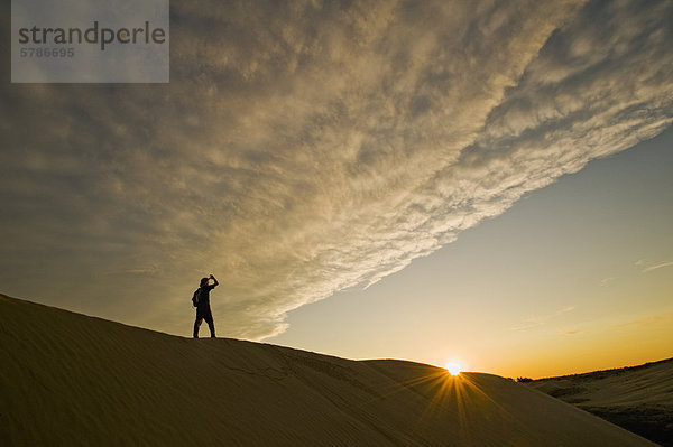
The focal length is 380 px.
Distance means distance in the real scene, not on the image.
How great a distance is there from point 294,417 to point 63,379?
3.67 m

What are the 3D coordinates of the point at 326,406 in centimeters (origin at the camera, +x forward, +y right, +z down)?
(783, -20, 380)

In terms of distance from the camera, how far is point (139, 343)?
258 inches

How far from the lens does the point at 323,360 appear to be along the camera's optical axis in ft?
36.7

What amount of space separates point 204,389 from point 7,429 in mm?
2880

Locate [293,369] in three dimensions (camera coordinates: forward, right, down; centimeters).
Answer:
(911, -104, 353)

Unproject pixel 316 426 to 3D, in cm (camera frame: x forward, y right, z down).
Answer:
(670, -35, 361)

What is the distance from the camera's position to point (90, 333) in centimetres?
591

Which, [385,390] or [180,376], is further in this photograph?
[385,390]

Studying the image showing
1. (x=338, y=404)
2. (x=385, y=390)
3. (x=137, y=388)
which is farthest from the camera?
(x=385, y=390)

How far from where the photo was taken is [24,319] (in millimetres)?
5211

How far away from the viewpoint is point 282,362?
9180mm

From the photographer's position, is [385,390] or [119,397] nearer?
[119,397]

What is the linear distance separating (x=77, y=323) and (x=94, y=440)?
273 cm

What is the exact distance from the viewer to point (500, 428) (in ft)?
34.9

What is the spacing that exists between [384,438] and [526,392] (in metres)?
10.5

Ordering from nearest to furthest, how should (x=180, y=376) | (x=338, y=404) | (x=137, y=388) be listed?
(x=137, y=388)
(x=180, y=376)
(x=338, y=404)

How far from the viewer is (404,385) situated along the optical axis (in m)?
11.7

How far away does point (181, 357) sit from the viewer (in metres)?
6.86

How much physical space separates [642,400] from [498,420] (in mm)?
16874

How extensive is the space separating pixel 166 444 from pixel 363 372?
800 cm

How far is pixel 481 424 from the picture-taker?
34.3 feet

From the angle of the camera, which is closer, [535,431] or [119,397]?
[119,397]
